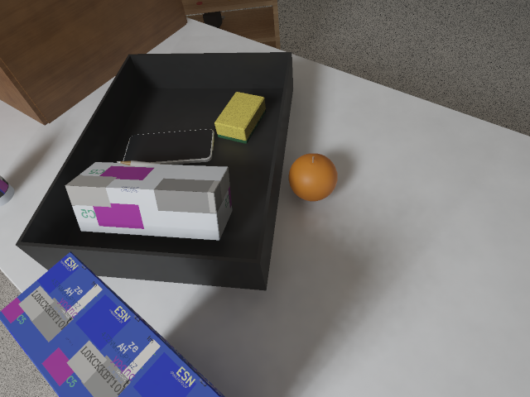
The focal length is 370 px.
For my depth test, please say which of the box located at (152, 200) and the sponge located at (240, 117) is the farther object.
The sponge.

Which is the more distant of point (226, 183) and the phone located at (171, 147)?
The phone located at (171, 147).

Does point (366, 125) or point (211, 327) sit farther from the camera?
Point (366, 125).

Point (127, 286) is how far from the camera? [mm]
483 mm.

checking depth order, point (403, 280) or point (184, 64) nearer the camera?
Point (403, 280).

